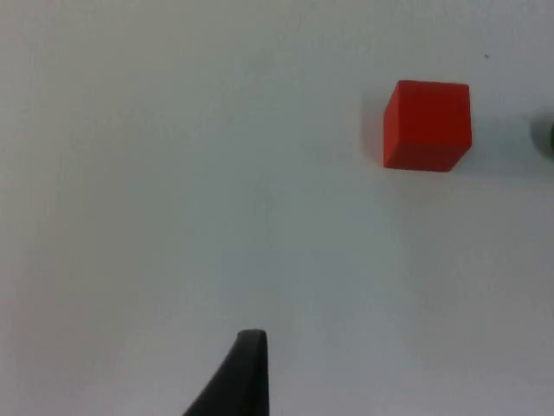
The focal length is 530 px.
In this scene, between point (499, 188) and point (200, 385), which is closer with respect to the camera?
point (200, 385)

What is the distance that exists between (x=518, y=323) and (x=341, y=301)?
0.120 m

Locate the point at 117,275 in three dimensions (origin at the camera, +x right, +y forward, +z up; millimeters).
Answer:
(-111, 363, -39)

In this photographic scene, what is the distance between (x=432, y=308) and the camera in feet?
1.189

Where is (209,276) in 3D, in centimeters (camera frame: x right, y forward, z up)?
(-4.9, 36.4, -4.0)

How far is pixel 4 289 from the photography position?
357 millimetres

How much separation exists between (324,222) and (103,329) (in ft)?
0.544

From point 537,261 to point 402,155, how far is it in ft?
0.395

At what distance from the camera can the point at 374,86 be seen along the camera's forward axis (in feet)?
1.363

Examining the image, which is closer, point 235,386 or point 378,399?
point 235,386

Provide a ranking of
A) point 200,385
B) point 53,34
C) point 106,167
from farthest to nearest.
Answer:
point 53,34, point 106,167, point 200,385

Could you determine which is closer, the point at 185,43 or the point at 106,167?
the point at 106,167

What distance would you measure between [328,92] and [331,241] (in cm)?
12.0

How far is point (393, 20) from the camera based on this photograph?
1.428 feet

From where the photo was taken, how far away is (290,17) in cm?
43.3

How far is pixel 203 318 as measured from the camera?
355 mm

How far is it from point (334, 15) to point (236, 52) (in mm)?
87

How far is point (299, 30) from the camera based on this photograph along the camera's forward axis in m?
0.429

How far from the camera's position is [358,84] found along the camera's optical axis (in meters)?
0.415

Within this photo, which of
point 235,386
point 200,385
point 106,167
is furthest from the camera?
point 106,167

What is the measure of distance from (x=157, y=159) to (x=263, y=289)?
0.407 feet

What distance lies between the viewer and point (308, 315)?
14.09 inches

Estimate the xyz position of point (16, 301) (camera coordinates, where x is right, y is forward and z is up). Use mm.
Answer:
(-175, 355, -55)
